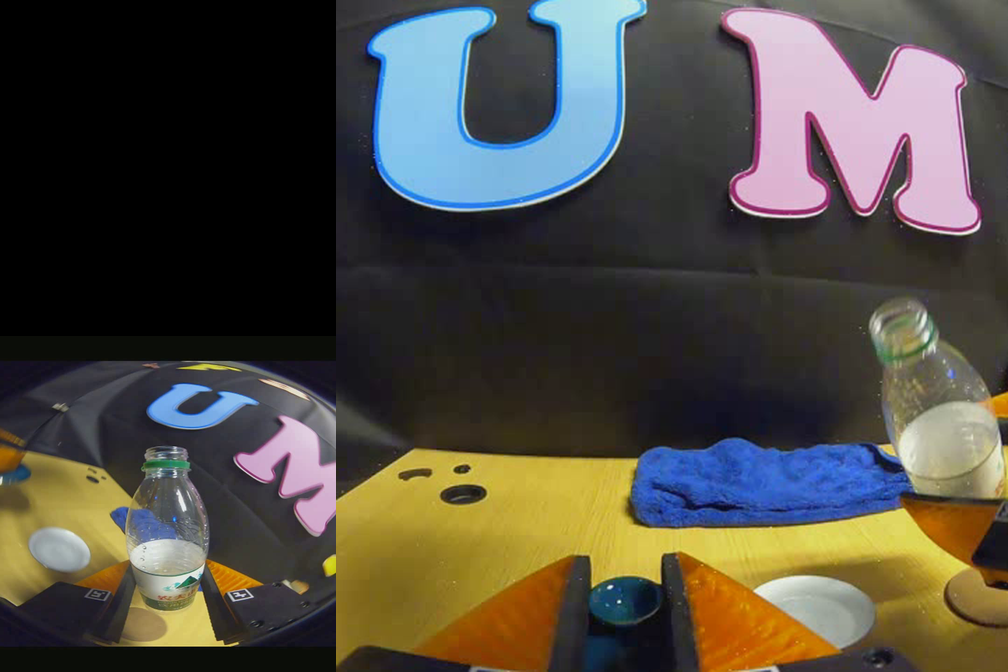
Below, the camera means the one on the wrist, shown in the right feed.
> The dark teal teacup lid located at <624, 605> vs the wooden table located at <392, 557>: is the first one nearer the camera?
yes
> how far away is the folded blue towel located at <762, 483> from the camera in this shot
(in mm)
Roughly 459 mm from the viewpoint.
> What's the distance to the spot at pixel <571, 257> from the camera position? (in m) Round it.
About 0.45 m from the camera.
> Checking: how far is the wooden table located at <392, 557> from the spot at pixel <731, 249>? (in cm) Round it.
Approximately 48 cm.
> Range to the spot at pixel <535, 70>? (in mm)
Maybe 373 mm.
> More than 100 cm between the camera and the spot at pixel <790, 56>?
no
